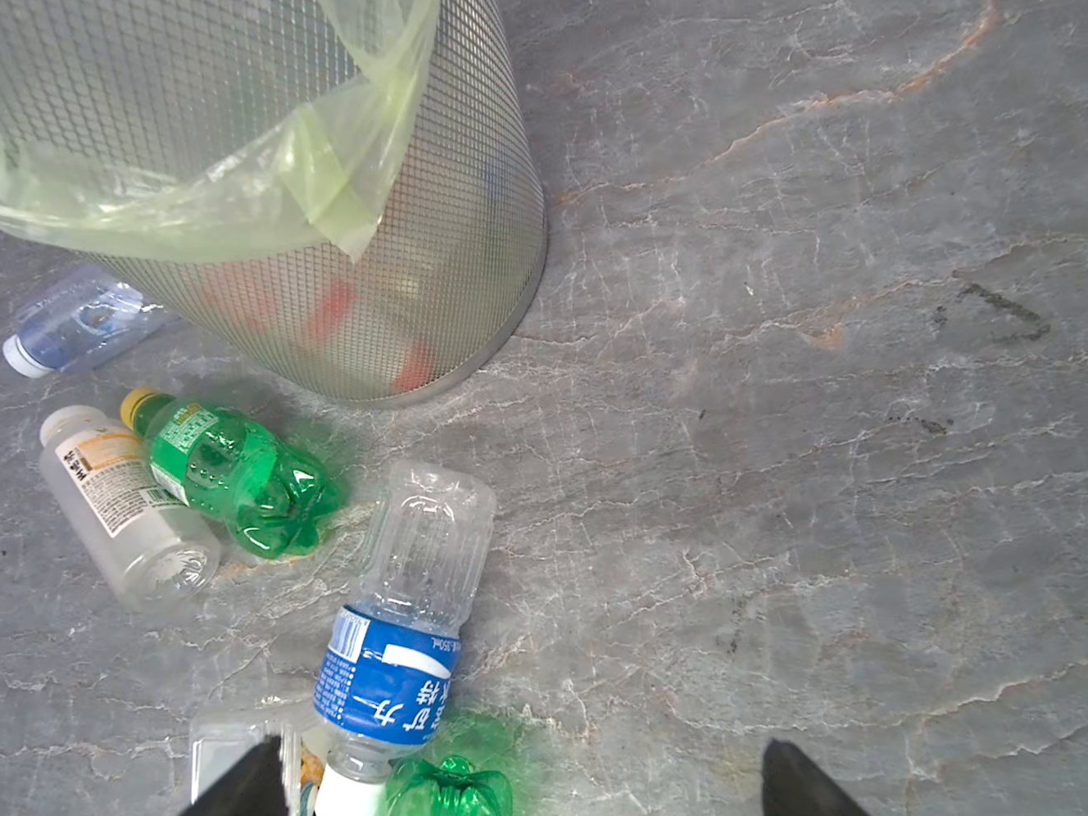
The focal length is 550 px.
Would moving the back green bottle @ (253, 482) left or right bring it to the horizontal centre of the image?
Right
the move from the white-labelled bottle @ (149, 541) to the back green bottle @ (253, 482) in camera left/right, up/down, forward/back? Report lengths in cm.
Right: 6.6 centimetres, up: 3.2 centimetres and back: 1.3 centimetres
